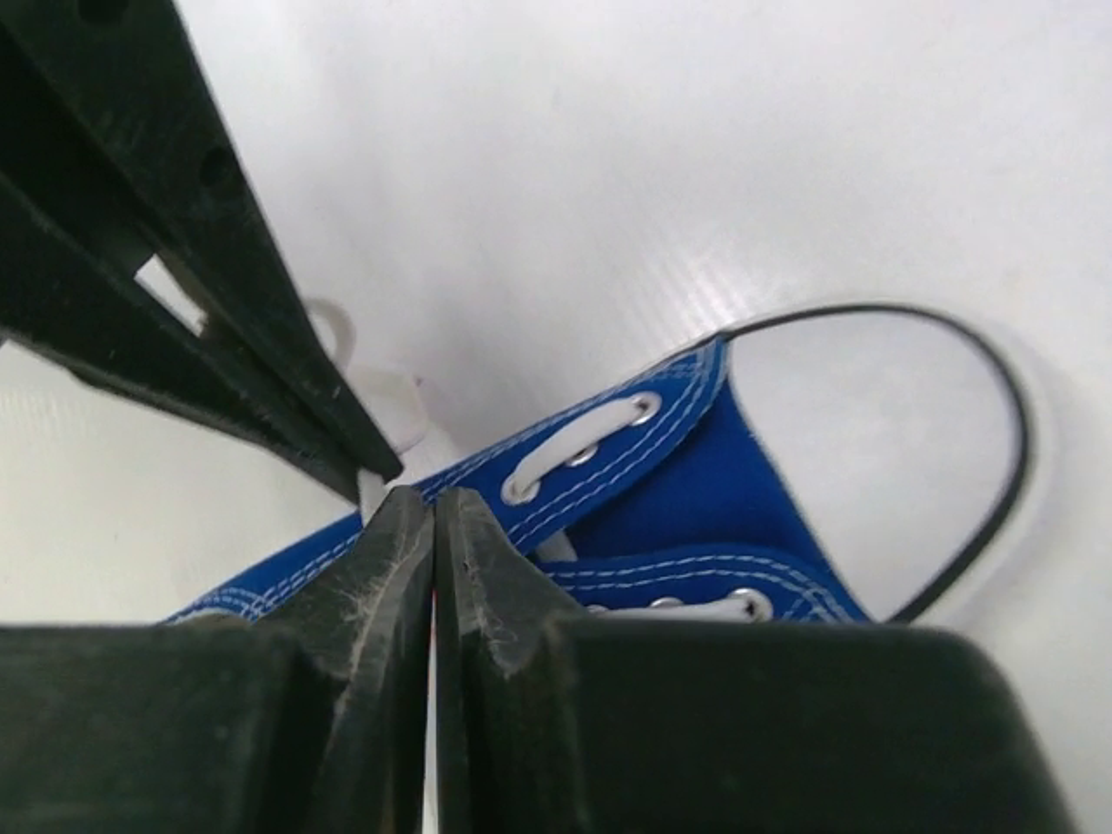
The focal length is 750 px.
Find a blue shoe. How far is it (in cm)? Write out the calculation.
Position in the image: (683, 496)
Opposite edges: (459, 463), (1029, 463)
Apparent span = 1029 − 459 = 570 px
Actual span ≈ 12.0 cm
Distance from the camera = focal length × actual span ÷ apparent span = 750 × 12.0 ÷ 570 = 15.8 cm
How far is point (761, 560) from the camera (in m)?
0.158
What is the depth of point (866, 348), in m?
0.158
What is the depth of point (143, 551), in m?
0.301
